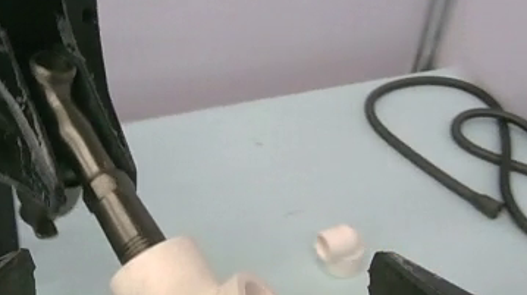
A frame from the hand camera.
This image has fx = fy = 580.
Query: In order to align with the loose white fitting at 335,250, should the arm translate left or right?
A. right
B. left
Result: A
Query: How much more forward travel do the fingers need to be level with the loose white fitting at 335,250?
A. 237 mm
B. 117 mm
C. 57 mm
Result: A
